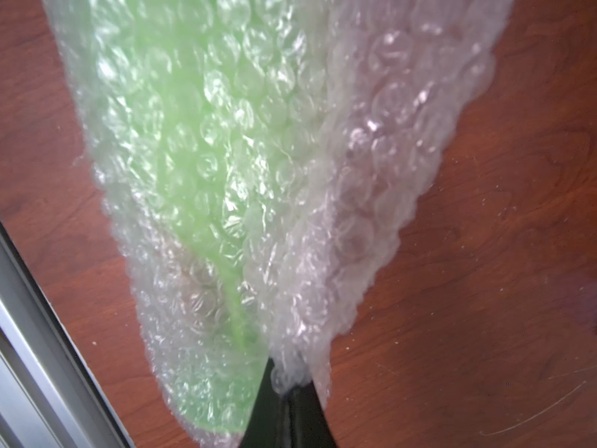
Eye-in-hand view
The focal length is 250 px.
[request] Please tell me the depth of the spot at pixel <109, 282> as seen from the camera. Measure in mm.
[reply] around 158 millimeters
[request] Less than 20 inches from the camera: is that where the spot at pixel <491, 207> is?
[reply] yes
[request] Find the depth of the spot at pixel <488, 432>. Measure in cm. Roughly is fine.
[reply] around 26 centimeters
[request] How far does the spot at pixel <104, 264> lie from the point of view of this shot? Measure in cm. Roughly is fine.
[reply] around 15 centimeters
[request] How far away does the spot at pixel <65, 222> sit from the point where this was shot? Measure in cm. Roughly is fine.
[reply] around 14 centimeters
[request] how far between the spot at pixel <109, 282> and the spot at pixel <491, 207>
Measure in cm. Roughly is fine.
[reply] around 28 centimeters
